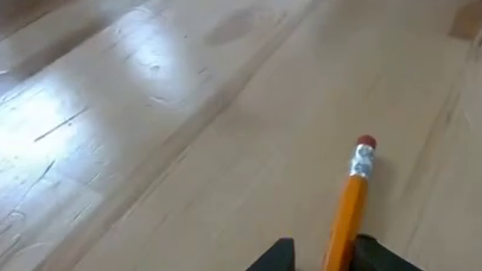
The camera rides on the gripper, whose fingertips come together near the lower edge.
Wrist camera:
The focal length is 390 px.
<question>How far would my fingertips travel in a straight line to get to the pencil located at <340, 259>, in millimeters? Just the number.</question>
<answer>10</answer>
